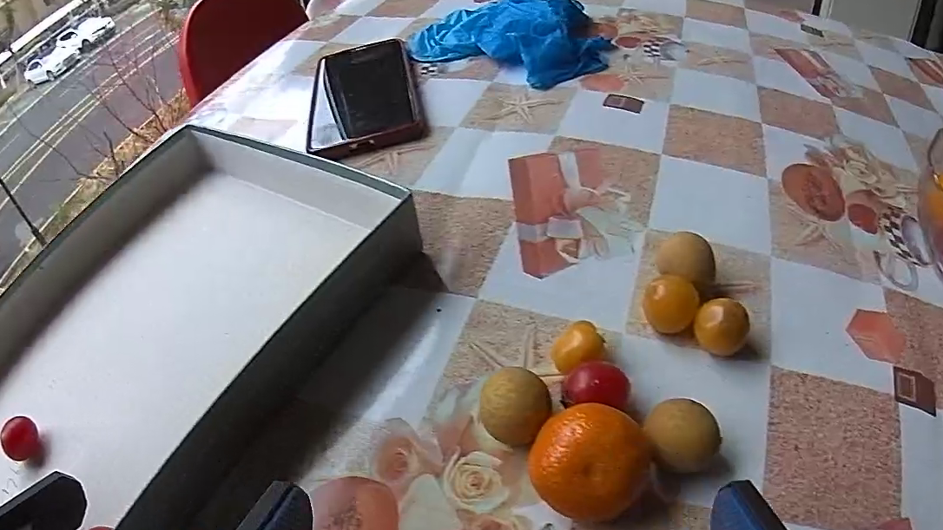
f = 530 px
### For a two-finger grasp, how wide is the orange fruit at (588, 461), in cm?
About 3.6 cm.

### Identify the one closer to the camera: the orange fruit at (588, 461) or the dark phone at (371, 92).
The orange fruit.

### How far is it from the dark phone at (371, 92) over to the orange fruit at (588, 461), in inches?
About 12.0 in.

